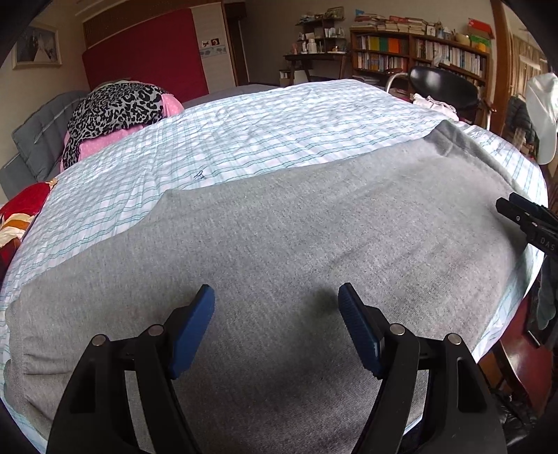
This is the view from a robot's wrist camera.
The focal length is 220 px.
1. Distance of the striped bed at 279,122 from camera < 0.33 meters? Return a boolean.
false
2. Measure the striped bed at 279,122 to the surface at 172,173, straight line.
approximately 0.259 meters
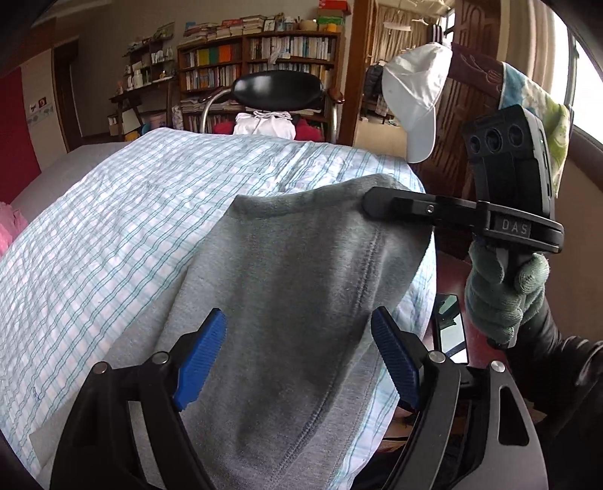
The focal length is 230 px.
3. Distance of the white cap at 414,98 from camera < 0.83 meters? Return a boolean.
true
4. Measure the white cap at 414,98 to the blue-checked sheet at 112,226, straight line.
approximately 0.624 meters
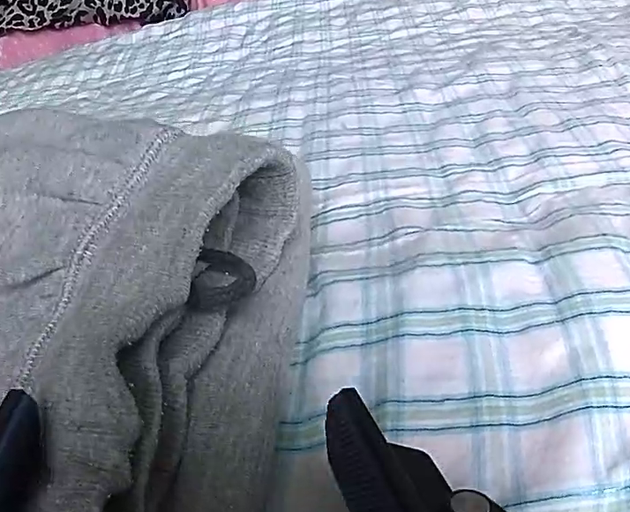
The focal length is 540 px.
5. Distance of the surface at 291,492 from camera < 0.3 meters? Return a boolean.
true
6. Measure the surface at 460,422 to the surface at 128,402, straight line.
approximately 0.091 meters
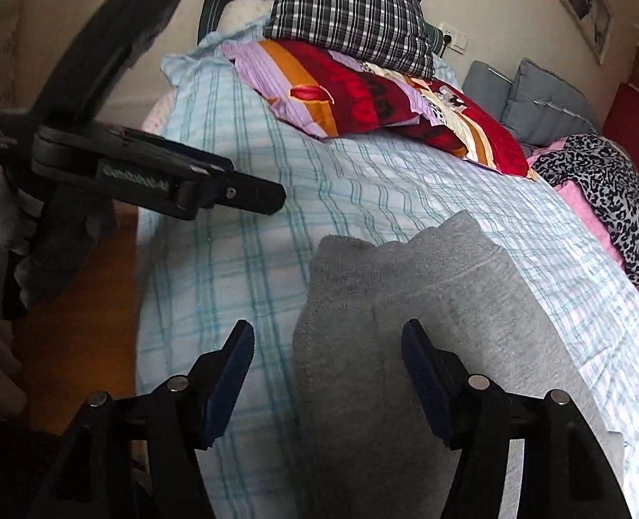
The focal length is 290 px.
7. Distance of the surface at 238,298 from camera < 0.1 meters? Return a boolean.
false
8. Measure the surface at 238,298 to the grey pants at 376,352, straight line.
approximately 0.093 meters
